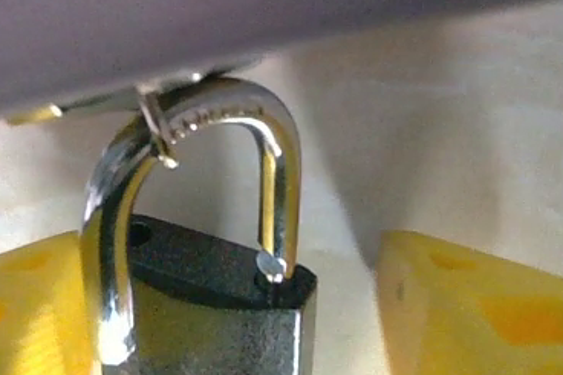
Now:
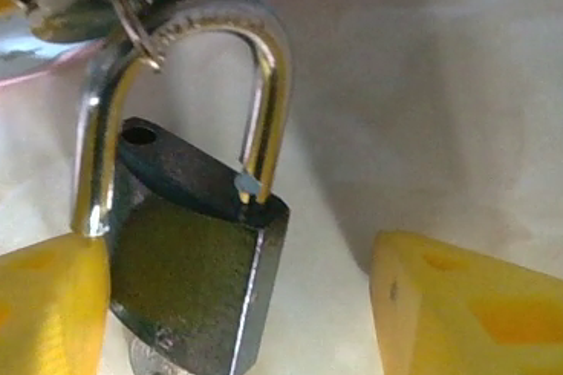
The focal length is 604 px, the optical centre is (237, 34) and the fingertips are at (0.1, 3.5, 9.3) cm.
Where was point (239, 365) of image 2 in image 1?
out of view
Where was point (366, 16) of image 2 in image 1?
[356, 86]
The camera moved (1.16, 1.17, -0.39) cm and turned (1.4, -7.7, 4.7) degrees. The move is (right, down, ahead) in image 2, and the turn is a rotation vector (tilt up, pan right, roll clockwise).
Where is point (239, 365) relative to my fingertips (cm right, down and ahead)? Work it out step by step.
Match in image 1: out of view, so can't triangulate
Estimated depth ≈ 8.9 cm
Right of the camera = (x - centre x) * depth / focal length = (239 - 237) * 8.9 / 604 = 0.0 cm
Down from the camera = (y - centre y) * depth / focal length = (365 - 34) * 8.9 / 604 = 4.9 cm
From the fingertips = (right, down, depth) - fingertips = (0.0, 4.9, 8.9) - (0.1, 3.5, 9.3) = (-0.1, 1.4, -0.4) cm
Between the fingers? maybe
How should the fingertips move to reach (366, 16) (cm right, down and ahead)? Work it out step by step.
Match in image 1: (356, 86)
Lens distortion: small
With the camera's turn undone = (356, 86) rotated by (-1.4, 7.7, -4.7) degrees = (448, 89)
Parallax in x = 448 - 366 = 82 px
Pixels from centre = 448 - 237 = 211 px
Depth = (focal length * move right - pixels from centre * move ahead) / parallax = (604 * 1.16 - 211 * (-0.39)) / 82 = (700.64 - (-82.29)) / 82 = 782.93 / 82 = 9.5 cm
Right of the camera = (x - centre x) * depth / focal length = (366 - 237) * 9.5 / 604 = 2.0 cm
Down from the camera = (y - centre y) * depth / focal length = (16 - 34) * 9.5 / 604 = -0.3 cm
From the fingertips = (right, down, depth) - fingertips = (2.0, -0.3, 9.5) - (0.1, 3.5, 9.3) = (1.9, -3.8, 0.2) cm
Between the fingers? no
